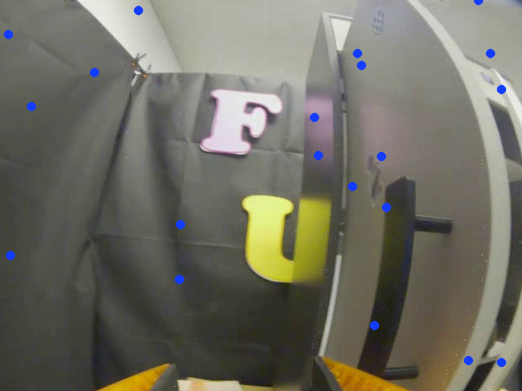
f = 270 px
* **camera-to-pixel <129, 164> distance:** 86.3 cm
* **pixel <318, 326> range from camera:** 28.6 cm
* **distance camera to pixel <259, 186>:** 92.4 cm
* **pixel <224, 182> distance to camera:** 90.9 cm
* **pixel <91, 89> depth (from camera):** 73.2 cm
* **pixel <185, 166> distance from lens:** 89.9 cm
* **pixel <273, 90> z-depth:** 103.8 cm
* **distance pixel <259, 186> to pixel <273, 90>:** 48.1 cm
